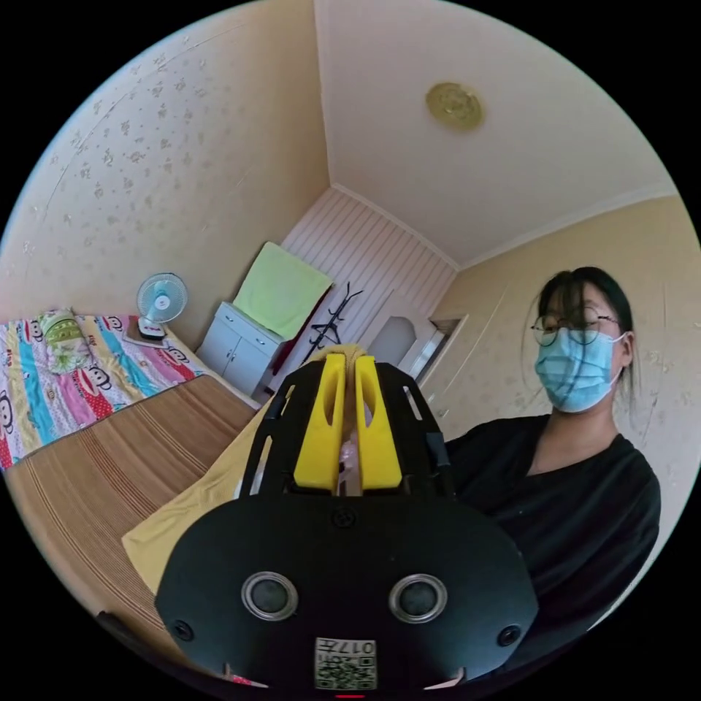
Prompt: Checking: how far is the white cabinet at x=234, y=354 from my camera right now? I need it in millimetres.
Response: around 2249 millimetres

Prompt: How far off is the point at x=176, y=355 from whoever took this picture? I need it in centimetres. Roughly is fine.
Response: around 118 centimetres

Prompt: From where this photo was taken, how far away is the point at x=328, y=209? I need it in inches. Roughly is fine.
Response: around 101 inches

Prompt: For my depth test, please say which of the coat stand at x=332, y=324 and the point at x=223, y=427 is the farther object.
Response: the coat stand at x=332, y=324

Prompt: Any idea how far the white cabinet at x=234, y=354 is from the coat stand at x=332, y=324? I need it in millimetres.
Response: around 1302 millimetres

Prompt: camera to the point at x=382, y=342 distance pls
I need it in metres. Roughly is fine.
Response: around 2.77 metres

